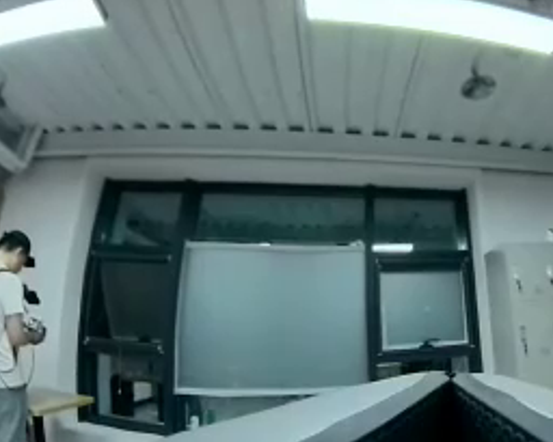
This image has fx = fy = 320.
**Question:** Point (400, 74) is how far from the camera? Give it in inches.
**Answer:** 75.2 in

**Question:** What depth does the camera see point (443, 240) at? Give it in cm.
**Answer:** 266.9 cm

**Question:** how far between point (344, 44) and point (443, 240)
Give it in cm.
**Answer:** 189.0 cm

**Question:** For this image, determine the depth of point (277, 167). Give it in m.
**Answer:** 2.857 m

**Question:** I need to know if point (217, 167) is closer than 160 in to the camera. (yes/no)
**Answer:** yes

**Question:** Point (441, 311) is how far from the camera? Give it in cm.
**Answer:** 245.7 cm

